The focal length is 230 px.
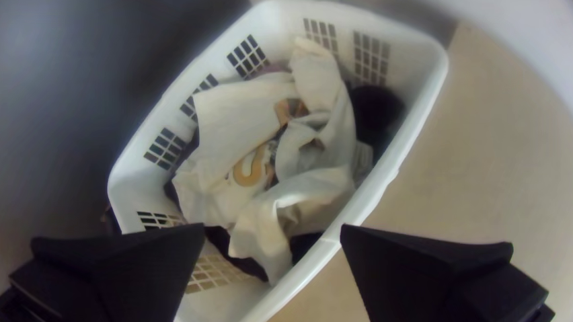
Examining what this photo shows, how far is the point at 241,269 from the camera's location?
0.432m

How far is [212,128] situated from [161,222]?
212 millimetres

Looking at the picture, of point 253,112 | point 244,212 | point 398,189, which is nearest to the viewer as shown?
point 398,189

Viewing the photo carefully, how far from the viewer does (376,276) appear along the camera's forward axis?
0.075 metres

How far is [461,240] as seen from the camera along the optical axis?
0.196 meters

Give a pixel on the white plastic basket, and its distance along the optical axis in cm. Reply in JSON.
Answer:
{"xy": [415, 60], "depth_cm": 31.2}

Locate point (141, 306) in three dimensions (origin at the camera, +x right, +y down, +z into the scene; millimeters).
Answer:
(-44, 45, 51)

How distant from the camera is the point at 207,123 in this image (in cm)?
43.5

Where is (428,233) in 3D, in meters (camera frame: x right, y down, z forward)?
(0.157, 0.077, 0.210)

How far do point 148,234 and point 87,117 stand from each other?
76.0cm

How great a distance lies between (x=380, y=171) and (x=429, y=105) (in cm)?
12.0

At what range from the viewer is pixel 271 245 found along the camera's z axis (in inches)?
11.49

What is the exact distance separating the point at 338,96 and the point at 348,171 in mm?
165

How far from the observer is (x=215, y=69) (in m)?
0.457

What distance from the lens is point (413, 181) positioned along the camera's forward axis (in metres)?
0.235

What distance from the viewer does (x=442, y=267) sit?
0.045m

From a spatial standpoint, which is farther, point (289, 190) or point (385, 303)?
point (289, 190)

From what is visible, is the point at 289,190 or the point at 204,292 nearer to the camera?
the point at 289,190
